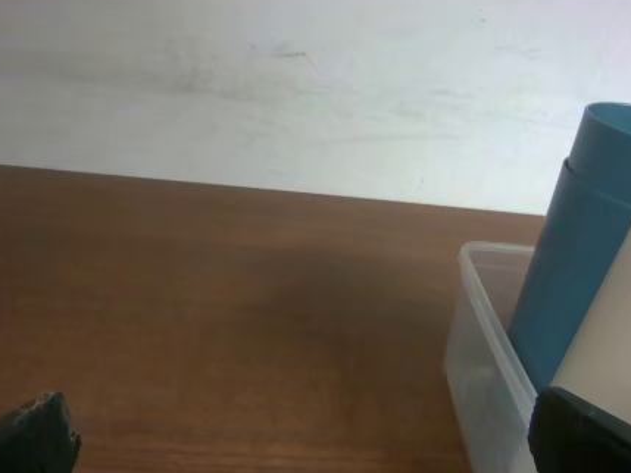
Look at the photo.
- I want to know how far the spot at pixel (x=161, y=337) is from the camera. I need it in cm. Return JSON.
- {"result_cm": 35.1}
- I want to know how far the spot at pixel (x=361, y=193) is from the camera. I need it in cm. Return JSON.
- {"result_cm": 64.3}
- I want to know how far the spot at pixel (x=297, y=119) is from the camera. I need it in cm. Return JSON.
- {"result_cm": 59.8}
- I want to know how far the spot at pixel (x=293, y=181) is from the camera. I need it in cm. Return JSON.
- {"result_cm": 63.7}
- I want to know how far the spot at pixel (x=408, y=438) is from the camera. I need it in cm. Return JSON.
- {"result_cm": 29.7}
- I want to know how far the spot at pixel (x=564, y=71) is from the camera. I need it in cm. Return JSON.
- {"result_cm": 56.7}
